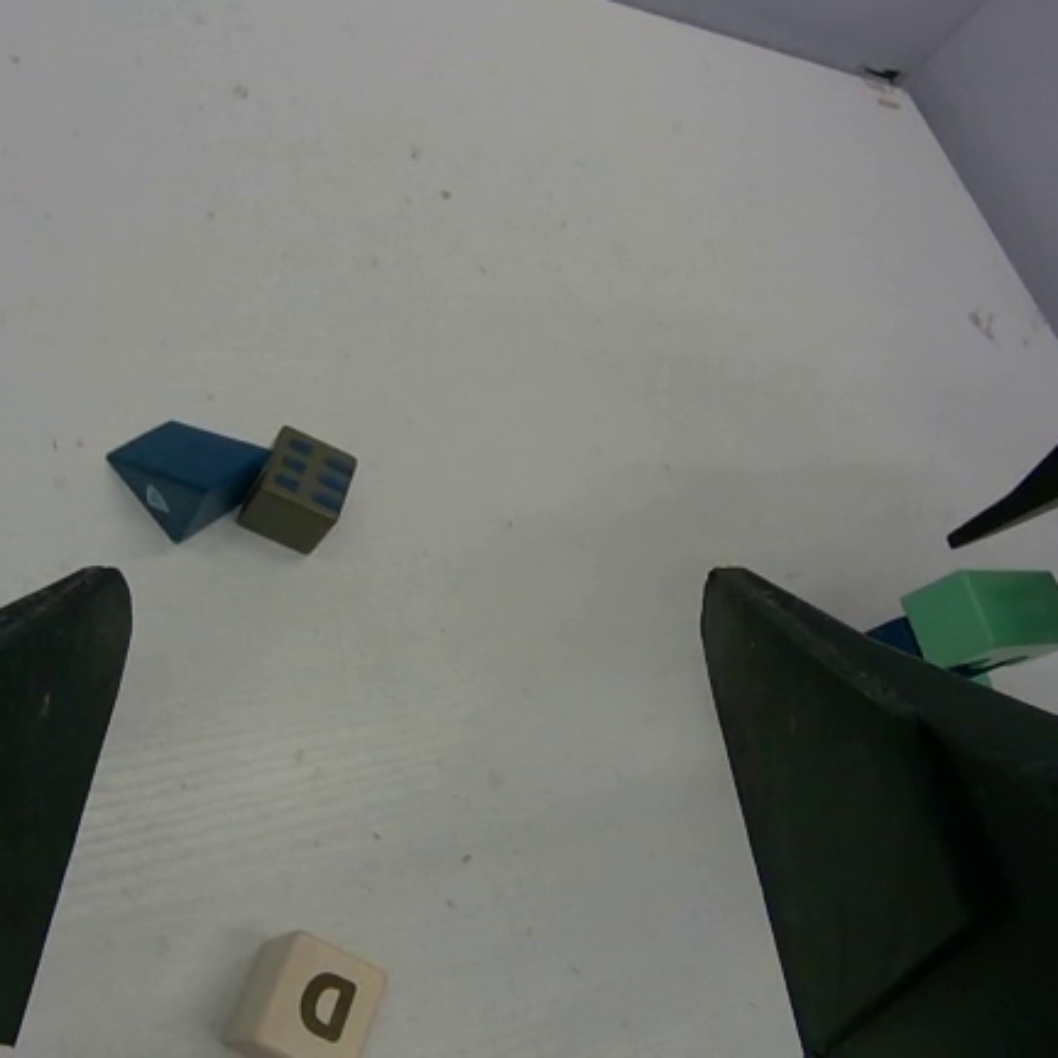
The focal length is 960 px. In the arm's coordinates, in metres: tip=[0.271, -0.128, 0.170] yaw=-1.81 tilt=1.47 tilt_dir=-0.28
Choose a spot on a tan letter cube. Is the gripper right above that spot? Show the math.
Tan letter cube: pixel (309, 997)
Going straight down, the gripper lands at: (172, 877)
Offset right in the image ~ 0.036 m
Offset up in the image ~ -0.032 m
Image right, in the arm's axes = (cos(yaw), sin(yaw)) = (cos(-1.81), sin(-1.81)) = (-0.237, -0.972)
Image up, in the arm's axes = (-sin(yaw), cos(yaw)) = (0.972, -0.237)
Move = offset right * image right + offset up * image up = 0.036 * (-0.237, -0.972) + (-0.032) * (0.972, -0.237) = (-0.040, -0.027) m
Goal = tip + move = (0.271, -0.128) + (-0.040, -0.027) = (0.231, -0.155) m
Distance to move = sqrt((-0.040)**2 + (-0.027)**2) = 0.048 m
Lined up (within 0.02 m)? 0.048 >= 0.02, so no
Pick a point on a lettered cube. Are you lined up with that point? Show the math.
Lettered cube: pixel (292, 505)
Going straight down, the gripper lands at: (172, 877)
Offset right in the image ~ 0.015 m
Offset up in the image ~ 0.115 m
Image right, in the arm's axes = (cos(yaw), sin(yaw)) = (cos(-1.81), sin(-1.81)) = (-0.237, -0.972)
Image up, in the arm's axes = (-sin(yaw), cos(yaw)) = (0.972, -0.237)
Move = offset right * image right + offset up * image up = 0.015 * (-0.237, -0.972) + 0.115 * (0.972, -0.237) = (0.108, -0.042) m
Goal = tip + move = (0.271, -0.128) + (0.108, -0.042) = (0.379, -0.170) m
Distance to move = sqrt(0.108**2 + (-0.042)**2) = 0.116 m
Lined up (within 0.02 m)? 0.116 >= 0.02, so no
